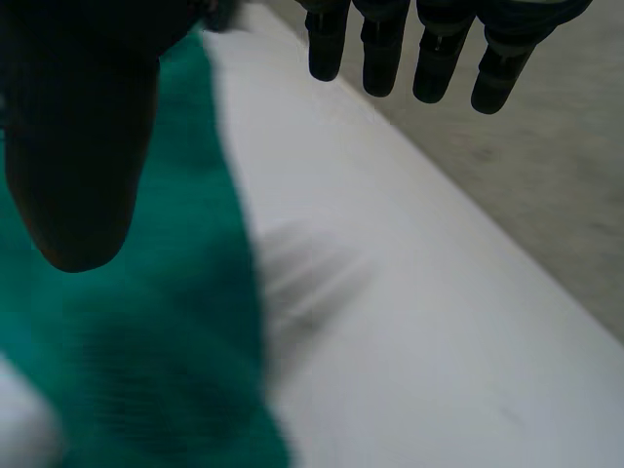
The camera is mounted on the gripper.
How far away does the spot at (x=219, y=74) sit from the point where this was shot?
A: 79 centimetres
B: 28 centimetres
C: 47 centimetres
D: 17 centimetres
C

I want to know how far the spot at (x=409, y=130) is from the camera.
A: 12 centimetres
B: 39 centimetres
C: 22 centimetres
D: 71 centimetres
D

dist the spot at (x=307, y=89) to the spot at (x=219, y=74)?
A: 9 centimetres
B: 17 centimetres
B

